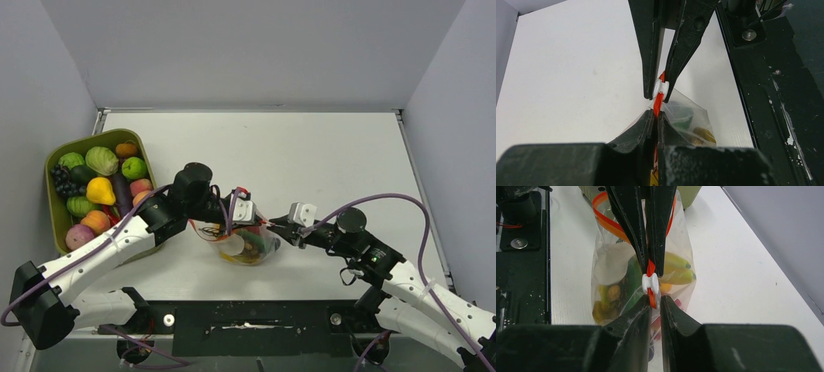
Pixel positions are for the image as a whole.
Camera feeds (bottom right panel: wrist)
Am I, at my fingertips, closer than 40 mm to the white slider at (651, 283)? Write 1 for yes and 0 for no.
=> 1
